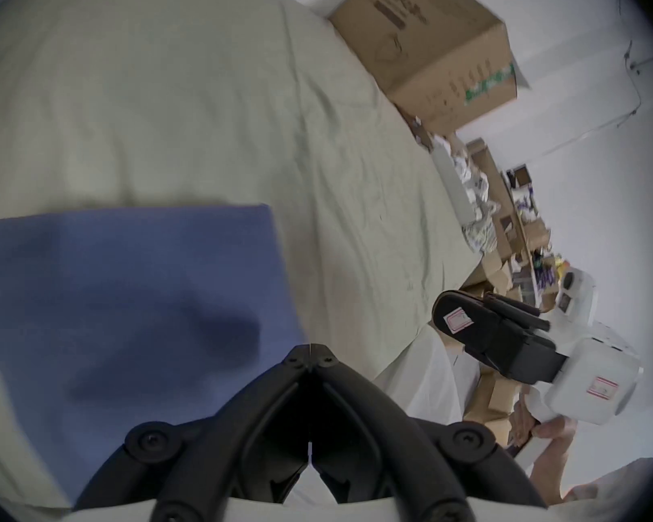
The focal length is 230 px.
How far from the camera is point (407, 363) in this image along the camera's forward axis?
272 millimetres

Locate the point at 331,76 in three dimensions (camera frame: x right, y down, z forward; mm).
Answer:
(17, -375, 371)

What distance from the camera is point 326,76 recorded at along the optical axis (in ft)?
1.173

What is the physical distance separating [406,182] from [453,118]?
0.683m

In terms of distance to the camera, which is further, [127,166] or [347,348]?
[347,348]

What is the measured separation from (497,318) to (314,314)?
15.4cm

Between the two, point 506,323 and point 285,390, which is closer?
point 285,390

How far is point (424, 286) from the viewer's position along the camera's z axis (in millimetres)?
369

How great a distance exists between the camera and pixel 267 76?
242 millimetres

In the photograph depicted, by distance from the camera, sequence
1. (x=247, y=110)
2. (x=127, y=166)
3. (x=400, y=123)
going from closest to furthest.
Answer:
(x=127, y=166), (x=247, y=110), (x=400, y=123)

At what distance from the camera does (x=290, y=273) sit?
0.196 m

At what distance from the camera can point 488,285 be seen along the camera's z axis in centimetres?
108.2

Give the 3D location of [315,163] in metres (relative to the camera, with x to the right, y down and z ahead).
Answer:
(-0.012, -0.114, 0.255)

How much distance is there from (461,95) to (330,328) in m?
0.938

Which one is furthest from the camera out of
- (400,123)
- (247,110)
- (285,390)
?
(400,123)

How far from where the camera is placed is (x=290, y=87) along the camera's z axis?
26.8 cm

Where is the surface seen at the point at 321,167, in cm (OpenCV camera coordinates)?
(-0.5, -11.2, 26.0)

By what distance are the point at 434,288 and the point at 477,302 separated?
249 millimetres

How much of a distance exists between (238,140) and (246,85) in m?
0.102

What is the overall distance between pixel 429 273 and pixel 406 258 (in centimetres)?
8.2

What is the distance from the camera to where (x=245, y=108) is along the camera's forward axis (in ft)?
0.670

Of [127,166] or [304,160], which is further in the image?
[304,160]

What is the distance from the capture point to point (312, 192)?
239 mm
